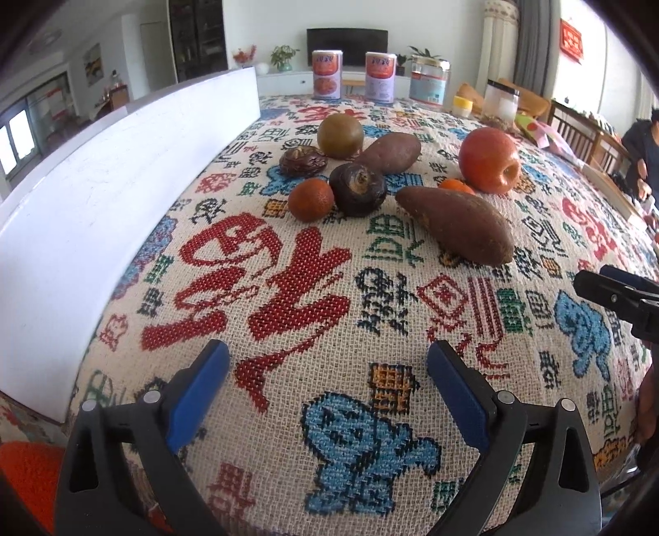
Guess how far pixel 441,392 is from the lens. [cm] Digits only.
9.0
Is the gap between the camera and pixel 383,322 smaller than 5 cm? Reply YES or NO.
NO.
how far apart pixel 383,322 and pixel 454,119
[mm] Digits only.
511
